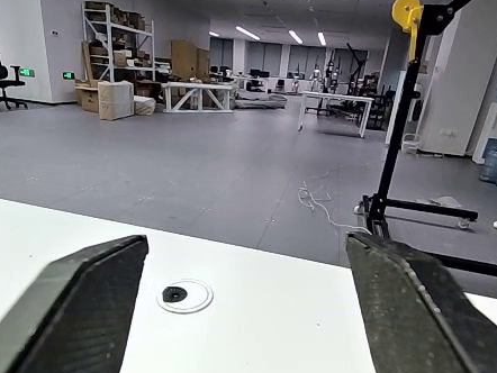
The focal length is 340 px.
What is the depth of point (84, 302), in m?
0.067
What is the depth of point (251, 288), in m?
0.396
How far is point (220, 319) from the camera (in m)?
0.341
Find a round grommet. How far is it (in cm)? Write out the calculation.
Pixel: (187, 297)
Edges: (156, 297), (213, 297)
Apparent size = 213 − 156 = 57 px
True size ≈ 6.1 cm
Depth = focal length × true size ÷ apparent size = 340 × 6.1 ÷ 57 = 36.4 cm
